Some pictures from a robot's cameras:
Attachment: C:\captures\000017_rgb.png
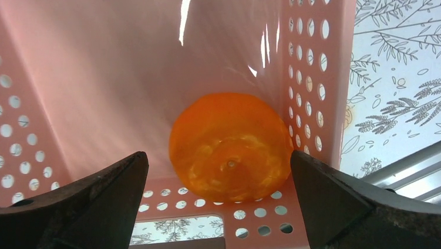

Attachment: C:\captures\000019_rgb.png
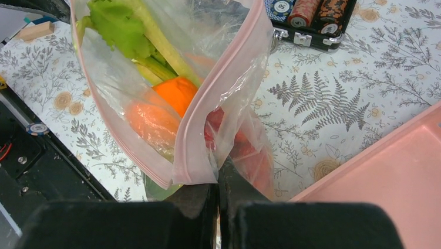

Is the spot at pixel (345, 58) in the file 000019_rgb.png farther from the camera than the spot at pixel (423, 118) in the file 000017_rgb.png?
yes

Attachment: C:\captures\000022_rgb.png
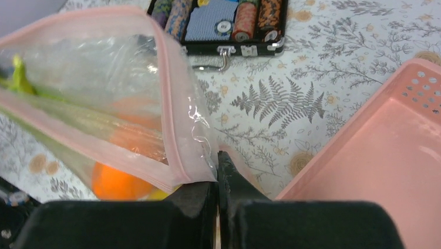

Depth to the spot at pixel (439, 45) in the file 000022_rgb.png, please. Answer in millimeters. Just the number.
408

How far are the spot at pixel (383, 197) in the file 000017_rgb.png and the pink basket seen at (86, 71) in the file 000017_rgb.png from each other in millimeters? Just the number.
196

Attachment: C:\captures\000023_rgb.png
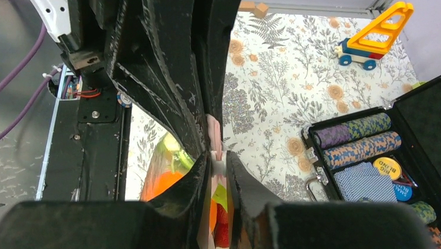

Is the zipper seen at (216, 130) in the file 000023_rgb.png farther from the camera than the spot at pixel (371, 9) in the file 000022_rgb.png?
no

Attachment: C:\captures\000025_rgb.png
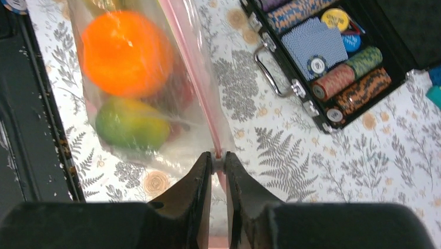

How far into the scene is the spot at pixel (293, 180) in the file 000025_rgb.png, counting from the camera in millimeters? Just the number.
449

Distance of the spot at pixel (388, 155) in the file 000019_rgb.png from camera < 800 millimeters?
yes

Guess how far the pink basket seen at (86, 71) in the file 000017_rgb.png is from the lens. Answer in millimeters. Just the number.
187

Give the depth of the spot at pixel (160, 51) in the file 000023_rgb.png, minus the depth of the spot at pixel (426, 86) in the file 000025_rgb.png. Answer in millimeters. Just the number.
-419

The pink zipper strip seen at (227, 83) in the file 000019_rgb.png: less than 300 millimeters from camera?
yes

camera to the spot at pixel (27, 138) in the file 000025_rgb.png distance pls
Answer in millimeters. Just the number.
382

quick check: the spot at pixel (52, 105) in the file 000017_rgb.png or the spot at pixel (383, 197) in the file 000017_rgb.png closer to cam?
spot at pixel (383, 197) in the file 000017_rgb.png

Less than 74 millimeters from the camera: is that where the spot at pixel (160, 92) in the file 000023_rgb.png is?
no

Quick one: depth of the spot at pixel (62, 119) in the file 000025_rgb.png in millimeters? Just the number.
395

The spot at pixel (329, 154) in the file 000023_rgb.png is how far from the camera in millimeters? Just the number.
480

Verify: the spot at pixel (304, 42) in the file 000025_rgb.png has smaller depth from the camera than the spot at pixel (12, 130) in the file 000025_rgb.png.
no

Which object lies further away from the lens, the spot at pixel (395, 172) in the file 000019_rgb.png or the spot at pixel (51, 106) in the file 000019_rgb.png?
spot at pixel (51, 106) in the file 000019_rgb.png

